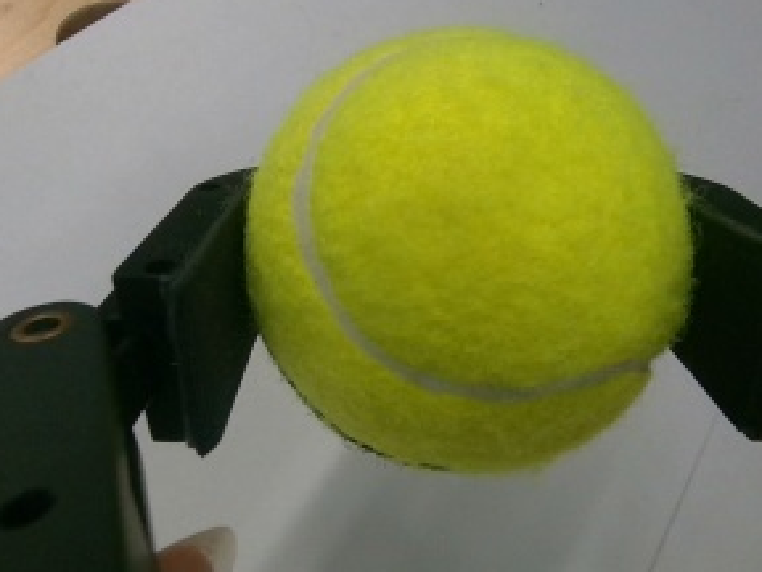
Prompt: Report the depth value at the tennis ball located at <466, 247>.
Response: around 7.7 centimetres

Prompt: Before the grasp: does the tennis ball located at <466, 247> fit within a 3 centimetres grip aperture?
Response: no

